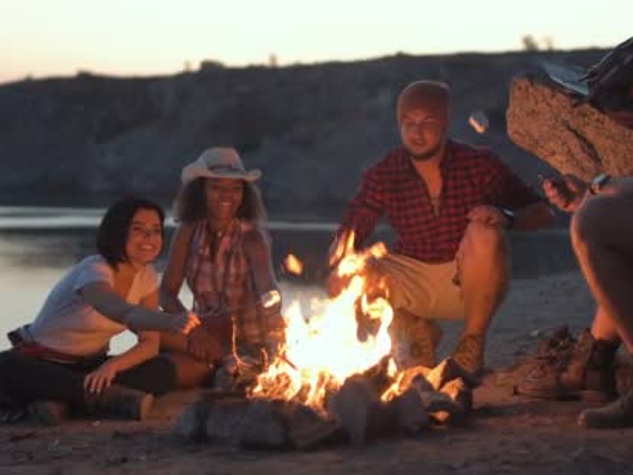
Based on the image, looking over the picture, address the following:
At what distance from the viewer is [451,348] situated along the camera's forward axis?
304 inches

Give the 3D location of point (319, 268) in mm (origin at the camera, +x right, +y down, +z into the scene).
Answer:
(39, 392, 15738)

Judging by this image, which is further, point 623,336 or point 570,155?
point 570,155

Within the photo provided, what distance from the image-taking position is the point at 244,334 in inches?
254

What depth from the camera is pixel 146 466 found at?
162 inches

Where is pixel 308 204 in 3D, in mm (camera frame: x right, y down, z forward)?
(-186, -801, 30633)

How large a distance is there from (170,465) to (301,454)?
0.43m

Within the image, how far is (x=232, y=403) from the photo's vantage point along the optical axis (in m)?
4.46

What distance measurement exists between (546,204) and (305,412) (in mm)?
1990

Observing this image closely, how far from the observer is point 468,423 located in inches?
178

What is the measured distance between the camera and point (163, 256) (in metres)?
16.8

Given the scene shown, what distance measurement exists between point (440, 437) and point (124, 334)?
594cm

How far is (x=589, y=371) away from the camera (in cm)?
489

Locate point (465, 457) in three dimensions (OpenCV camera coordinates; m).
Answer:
(0.46, 0.67, 3.86)

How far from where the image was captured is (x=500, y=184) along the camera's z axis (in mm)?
5944

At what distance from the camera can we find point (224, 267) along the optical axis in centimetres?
634

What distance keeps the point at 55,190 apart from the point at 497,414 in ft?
123

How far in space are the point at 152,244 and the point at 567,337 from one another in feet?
6.13

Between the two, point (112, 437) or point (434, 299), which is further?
point (434, 299)

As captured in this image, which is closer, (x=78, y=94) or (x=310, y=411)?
(x=310, y=411)

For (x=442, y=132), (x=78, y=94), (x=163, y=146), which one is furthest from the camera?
(x=78, y=94)

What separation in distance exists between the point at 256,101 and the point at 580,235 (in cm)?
3903

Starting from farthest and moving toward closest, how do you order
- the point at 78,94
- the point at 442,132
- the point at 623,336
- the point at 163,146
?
1. the point at 78,94
2. the point at 163,146
3. the point at 442,132
4. the point at 623,336
